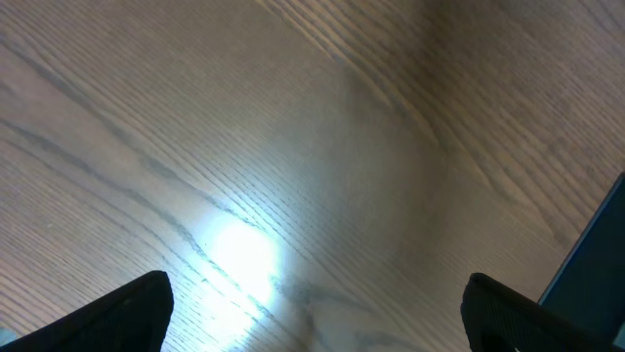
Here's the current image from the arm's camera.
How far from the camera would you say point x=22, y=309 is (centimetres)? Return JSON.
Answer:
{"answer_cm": 34.6}
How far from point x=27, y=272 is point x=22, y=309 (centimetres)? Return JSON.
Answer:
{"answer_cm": 4.3}
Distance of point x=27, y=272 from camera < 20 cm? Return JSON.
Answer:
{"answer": false}
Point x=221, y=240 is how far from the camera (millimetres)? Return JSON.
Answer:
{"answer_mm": 337}
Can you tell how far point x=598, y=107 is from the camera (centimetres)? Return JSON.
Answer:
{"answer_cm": 32.4}
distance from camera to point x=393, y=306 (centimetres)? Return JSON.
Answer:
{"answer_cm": 34.5}
